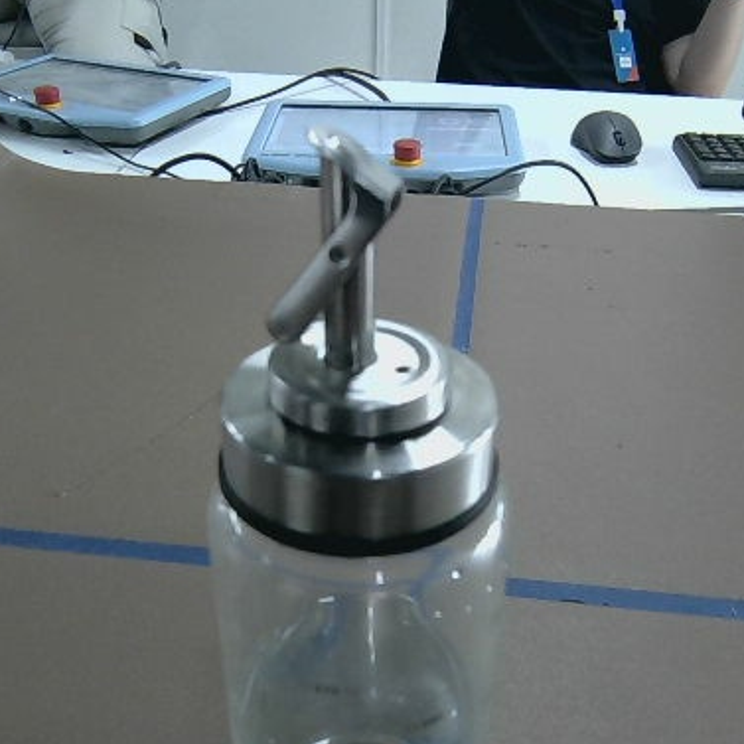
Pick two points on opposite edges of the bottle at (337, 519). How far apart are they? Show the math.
Real span ≈ 5.5 cm
Edge pixels: (210, 519), (504, 519)
Span in the image = 504 - 210 = 294 px
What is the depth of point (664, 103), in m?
1.246
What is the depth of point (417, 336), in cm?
16.9
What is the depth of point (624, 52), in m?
1.533
